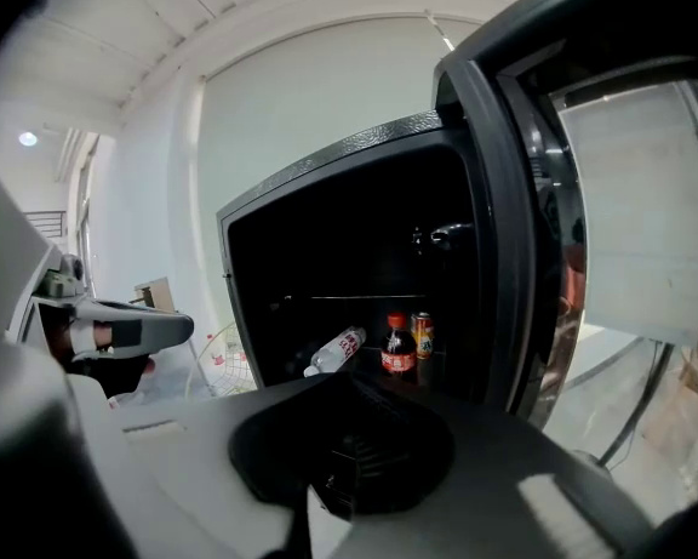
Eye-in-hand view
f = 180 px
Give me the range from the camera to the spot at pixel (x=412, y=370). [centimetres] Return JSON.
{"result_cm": 28.3}
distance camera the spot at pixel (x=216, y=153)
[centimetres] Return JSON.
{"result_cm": 87.4}
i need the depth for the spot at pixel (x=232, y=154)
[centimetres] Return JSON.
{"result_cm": 85.4}
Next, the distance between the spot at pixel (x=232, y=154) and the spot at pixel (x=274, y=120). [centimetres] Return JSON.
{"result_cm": 32.1}
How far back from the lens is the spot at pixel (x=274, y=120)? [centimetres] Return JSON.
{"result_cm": 78.1}
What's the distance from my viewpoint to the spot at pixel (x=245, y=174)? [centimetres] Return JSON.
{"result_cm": 85.8}
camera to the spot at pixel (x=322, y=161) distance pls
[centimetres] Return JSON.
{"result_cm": 16.3}
